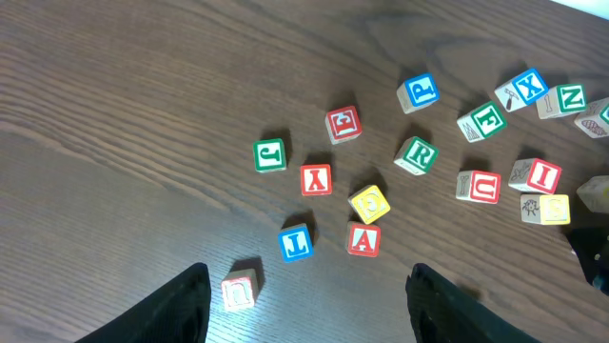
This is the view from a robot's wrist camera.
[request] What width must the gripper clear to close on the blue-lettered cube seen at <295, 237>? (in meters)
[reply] I'd put it at 0.031 m.
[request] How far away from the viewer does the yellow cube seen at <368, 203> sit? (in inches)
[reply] Roughly 12.3 in.
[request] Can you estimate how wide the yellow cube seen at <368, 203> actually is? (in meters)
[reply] That'd be about 0.032 m.
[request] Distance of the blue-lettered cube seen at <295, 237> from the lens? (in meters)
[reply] It's 0.309 m away.
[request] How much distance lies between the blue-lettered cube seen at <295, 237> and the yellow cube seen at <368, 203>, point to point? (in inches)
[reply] It's about 3.2 in.
